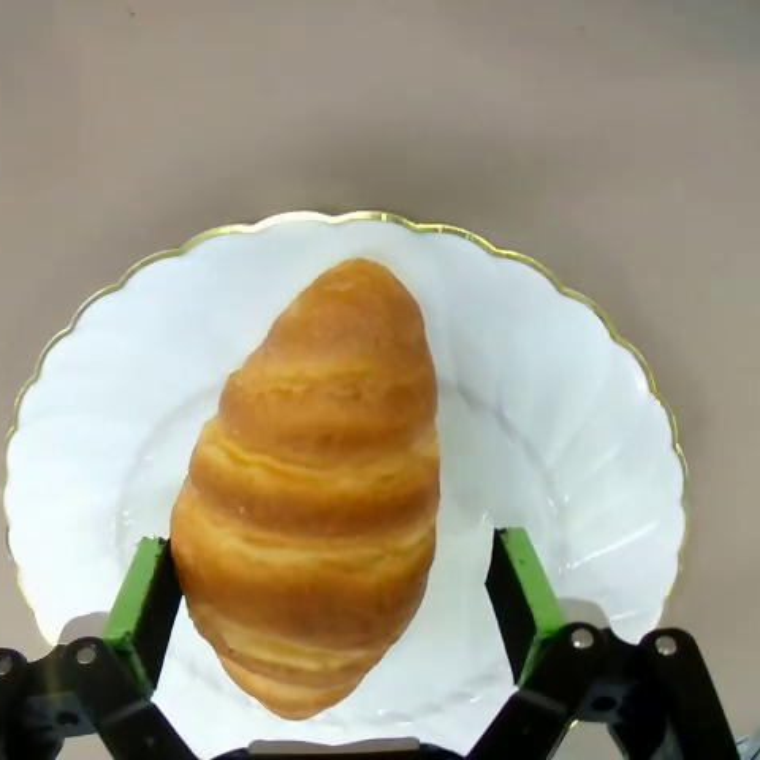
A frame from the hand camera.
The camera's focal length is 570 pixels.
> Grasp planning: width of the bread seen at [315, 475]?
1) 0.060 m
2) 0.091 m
1) 0.060 m
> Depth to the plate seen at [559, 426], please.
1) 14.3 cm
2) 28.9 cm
1) 14.3 cm
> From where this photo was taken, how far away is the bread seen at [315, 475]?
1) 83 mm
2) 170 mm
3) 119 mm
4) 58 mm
3) 119 mm
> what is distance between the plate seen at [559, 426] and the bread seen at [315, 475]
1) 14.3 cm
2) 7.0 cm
2) 7.0 cm
